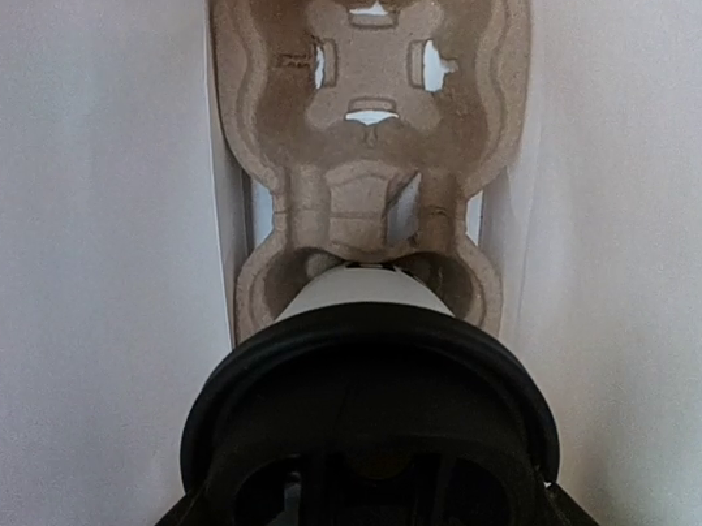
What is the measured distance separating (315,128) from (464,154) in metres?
0.062

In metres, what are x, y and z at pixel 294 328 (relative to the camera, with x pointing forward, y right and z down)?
(0.088, -0.011, 0.013)

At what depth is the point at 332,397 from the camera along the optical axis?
7.9 cm

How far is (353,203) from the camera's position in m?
0.181

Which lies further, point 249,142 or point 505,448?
point 249,142

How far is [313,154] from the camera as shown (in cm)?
18.0

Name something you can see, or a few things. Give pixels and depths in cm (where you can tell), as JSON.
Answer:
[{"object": "bag walls", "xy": [78, 294]}, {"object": "tray", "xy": [370, 124], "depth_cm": 17.8}]

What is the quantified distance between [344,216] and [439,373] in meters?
0.106

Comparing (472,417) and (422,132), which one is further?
(422,132)

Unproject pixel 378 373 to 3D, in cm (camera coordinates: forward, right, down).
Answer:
(8.5, 0.5, 2.1)

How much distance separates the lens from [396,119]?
17.7 centimetres

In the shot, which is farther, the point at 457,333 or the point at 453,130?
the point at 453,130

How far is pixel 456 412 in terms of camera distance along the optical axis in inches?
3.00

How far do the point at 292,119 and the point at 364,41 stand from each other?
45 millimetres

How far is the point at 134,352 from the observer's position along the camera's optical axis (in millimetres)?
215

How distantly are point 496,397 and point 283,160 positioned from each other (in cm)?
13.1

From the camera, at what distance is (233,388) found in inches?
3.44

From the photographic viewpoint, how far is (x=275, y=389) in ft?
0.276
